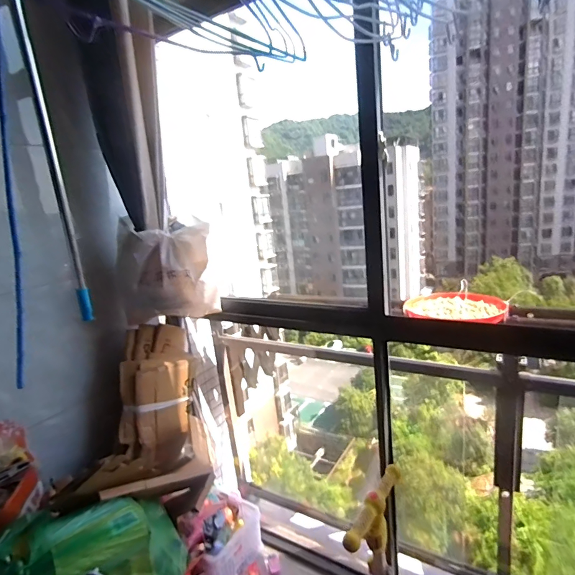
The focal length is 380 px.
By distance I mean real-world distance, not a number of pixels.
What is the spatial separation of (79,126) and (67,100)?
7.7cm

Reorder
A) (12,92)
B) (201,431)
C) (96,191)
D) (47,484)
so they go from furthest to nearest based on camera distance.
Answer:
(201,431) → (96,191) → (47,484) → (12,92)

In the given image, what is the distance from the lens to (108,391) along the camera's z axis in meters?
1.330

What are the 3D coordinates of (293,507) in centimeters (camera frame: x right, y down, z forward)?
(3.4, 100.8, 173.3)

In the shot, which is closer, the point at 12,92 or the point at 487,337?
the point at 12,92

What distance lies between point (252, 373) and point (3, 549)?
1148 mm

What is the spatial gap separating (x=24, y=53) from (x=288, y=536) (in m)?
1.879

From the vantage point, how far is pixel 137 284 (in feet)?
4.075

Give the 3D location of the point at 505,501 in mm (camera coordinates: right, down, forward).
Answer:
(672, 657, 1142)

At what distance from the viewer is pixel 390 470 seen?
1027mm

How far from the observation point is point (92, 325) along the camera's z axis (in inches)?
51.80

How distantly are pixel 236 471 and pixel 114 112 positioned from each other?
1.558 metres

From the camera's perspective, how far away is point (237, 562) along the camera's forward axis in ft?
4.793

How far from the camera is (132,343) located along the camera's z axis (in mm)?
1321

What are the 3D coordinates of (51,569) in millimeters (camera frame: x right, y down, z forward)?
(-501, 601, 825)

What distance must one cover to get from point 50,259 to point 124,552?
2.812 ft

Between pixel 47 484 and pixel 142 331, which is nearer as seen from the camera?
pixel 47 484

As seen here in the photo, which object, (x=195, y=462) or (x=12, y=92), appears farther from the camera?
(x=195, y=462)

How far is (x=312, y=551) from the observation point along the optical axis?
1.600 meters

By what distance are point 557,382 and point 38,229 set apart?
1.580 meters

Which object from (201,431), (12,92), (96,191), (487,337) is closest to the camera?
(12,92)

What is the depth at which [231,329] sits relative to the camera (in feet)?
5.500

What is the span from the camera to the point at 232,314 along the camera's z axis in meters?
1.432
